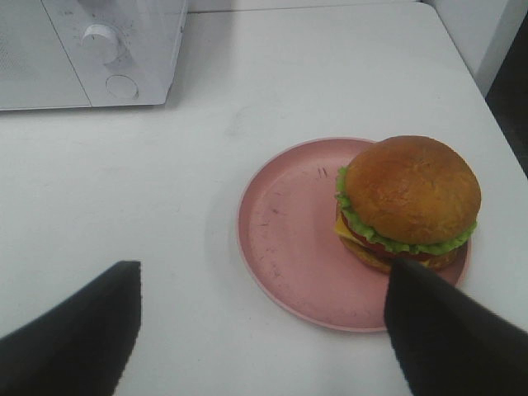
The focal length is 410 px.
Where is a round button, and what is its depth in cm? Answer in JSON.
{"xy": [121, 87], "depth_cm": 49.2}
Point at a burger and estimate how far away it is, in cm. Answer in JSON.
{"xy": [407, 197], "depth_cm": 31.8}
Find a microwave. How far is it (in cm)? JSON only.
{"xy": [72, 53], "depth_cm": 45.6}
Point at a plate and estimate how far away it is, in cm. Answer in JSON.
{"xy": [295, 257], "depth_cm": 38.7}
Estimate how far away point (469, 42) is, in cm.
56.6
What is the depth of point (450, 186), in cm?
31.6
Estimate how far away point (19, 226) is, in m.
0.429
